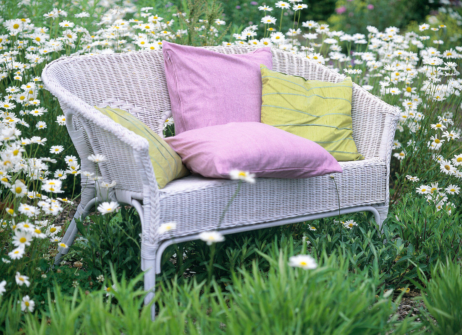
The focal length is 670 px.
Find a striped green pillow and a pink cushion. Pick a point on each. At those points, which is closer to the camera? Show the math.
Striped green pillow: at (311, 111), depth: about 247.3 cm
Pink cushion: at (250, 152), depth: about 198.7 cm
Comparison: 198.7 < 247.3
Answer: pink cushion
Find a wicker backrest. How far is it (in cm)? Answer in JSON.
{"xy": [153, 96], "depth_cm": 248.3}
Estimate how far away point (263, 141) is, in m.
2.03
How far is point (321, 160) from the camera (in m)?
2.10
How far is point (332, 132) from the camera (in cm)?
244.4
